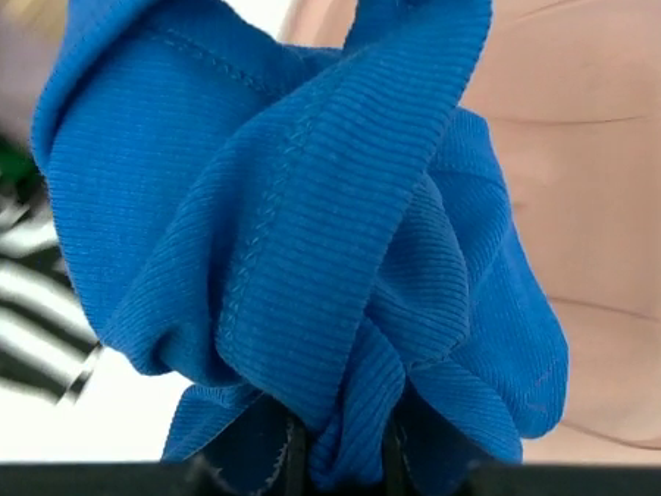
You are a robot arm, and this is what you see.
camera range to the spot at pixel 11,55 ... 320 millimetres
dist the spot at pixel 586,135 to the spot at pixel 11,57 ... 404 millimetres
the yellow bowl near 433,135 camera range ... not in view
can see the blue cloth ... yep
